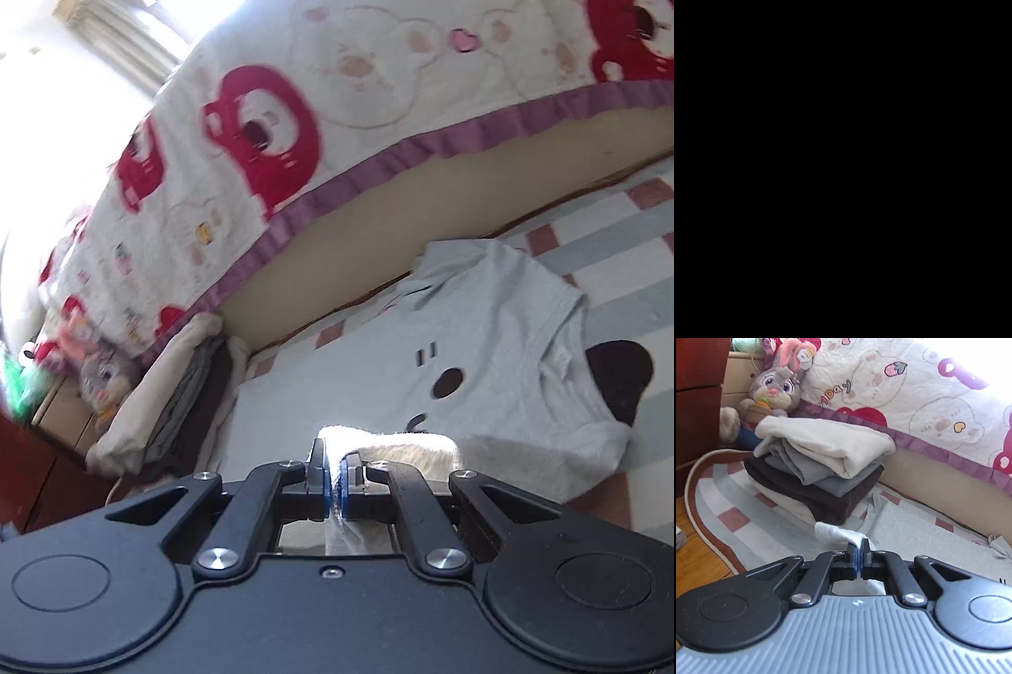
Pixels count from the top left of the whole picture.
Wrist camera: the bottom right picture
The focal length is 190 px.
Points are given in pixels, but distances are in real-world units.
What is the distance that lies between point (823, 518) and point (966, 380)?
58.0 cm

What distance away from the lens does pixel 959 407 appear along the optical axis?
0.448m

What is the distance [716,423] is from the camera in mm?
417

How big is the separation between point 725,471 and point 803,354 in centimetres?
51.6

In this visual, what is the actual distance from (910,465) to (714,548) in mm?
605

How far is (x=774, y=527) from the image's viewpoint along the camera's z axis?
414 mm

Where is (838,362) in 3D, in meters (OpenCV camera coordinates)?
(-0.029, -0.520, 0.562)

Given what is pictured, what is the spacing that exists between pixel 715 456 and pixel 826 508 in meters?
0.378

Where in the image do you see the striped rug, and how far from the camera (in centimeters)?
(733, 503), 43.3 centimeters

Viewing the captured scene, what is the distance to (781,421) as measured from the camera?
1.238 feet

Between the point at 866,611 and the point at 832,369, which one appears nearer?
the point at 866,611

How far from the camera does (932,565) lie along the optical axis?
8.6 centimetres

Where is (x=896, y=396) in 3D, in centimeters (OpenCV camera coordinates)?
(16.1, -34.6, 52.7)

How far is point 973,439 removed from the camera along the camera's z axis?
0.460 m

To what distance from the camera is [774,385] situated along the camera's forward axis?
562 millimetres

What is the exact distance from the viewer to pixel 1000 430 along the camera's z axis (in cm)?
40.4

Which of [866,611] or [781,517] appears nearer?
[866,611]
